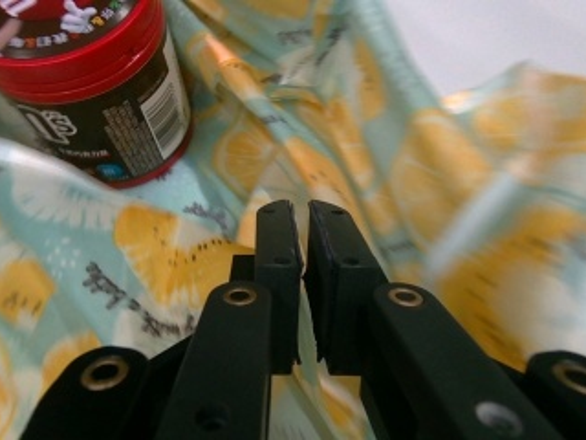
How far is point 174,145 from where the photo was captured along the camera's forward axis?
6.64 inches

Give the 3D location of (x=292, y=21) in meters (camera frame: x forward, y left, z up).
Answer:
(0.198, 0.001, 0.099)

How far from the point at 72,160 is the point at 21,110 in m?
0.027

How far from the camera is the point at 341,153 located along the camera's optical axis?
178 millimetres

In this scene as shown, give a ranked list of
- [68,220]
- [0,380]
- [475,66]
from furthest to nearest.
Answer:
[475,66] → [68,220] → [0,380]

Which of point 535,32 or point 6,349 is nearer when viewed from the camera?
point 6,349

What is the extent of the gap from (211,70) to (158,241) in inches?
2.91

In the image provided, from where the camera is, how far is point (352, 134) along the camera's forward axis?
180 millimetres

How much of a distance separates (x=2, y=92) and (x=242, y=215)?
9.3 cm

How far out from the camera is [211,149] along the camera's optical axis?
178 millimetres

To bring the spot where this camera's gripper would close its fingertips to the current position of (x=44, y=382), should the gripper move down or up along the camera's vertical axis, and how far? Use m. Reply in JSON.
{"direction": "down", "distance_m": 0.047}

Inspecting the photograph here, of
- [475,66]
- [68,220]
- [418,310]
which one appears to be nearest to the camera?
[418,310]

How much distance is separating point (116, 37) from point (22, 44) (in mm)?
26

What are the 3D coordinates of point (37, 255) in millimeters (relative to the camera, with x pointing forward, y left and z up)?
(153, 103, -14)

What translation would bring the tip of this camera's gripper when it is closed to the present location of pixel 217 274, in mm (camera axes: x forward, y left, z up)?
(41, 31, -15)

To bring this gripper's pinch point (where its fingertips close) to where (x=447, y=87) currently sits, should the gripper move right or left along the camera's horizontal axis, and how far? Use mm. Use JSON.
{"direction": "right", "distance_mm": 76}

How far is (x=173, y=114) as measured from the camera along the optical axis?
157 millimetres

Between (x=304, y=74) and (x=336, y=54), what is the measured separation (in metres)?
0.018

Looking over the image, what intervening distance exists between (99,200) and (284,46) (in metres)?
0.117

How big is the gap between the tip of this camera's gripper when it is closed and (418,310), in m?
0.050

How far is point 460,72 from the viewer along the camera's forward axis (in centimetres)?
20.9

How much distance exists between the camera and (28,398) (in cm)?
12.2

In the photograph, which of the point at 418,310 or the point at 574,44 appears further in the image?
the point at 574,44

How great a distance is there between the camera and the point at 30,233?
15.5 centimetres

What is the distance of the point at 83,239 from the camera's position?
6.20 inches

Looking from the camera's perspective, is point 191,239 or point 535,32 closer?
point 191,239

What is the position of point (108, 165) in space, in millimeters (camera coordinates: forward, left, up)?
(155, 74, 22)
